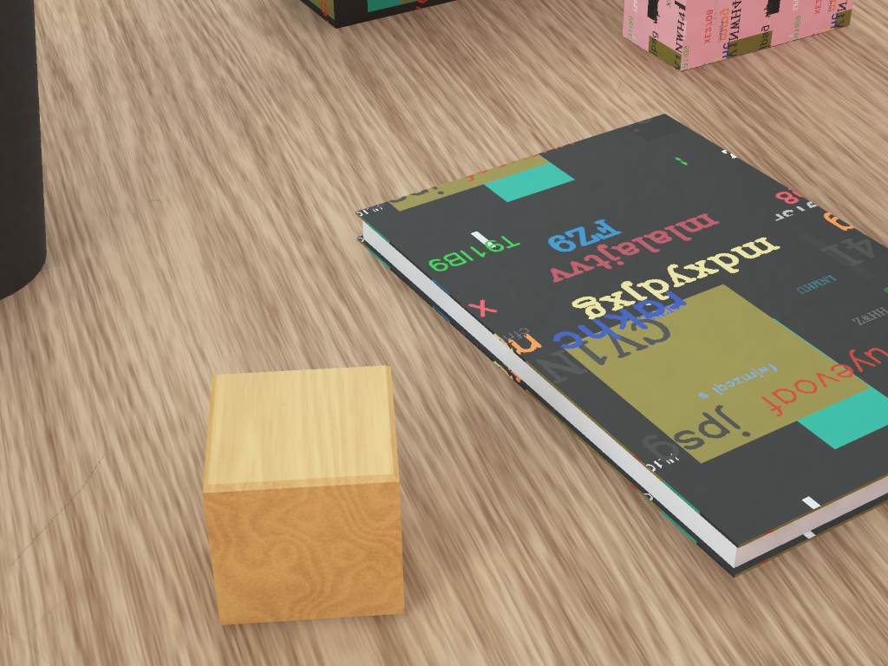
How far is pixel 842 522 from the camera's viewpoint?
0.396m

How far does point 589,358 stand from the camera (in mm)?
439

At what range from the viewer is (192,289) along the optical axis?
49.2cm

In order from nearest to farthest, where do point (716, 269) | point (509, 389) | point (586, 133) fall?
point (509, 389) → point (716, 269) → point (586, 133)

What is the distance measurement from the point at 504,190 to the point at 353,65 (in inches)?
5.40

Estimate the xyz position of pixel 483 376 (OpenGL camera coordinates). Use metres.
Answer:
(0.012, -0.013, -0.451)

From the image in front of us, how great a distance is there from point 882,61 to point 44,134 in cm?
33.5

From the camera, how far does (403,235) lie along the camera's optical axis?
49.6 cm

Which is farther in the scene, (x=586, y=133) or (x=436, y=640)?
(x=586, y=133)

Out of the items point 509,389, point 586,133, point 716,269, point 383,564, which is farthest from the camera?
point 586,133

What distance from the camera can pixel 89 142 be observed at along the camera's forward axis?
1.887 ft

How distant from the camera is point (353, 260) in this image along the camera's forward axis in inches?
19.87

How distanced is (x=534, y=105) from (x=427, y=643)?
28.6 cm

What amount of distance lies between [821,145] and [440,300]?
0.579 feet

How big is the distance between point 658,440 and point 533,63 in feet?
0.854

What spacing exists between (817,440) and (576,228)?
12.4cm

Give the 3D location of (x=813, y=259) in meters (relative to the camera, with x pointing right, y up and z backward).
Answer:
(0.116, 0.023, -0.481)

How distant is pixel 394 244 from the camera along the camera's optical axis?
0.492 meters

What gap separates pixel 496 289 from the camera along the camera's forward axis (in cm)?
46.9

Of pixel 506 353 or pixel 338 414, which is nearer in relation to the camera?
pixel 338 414

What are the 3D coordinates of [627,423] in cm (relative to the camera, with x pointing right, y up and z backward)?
(5.0, -2.5, -41.4)

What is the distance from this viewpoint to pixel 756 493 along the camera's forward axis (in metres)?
0.390

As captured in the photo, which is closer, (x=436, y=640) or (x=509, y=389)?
(x=436, y=640)
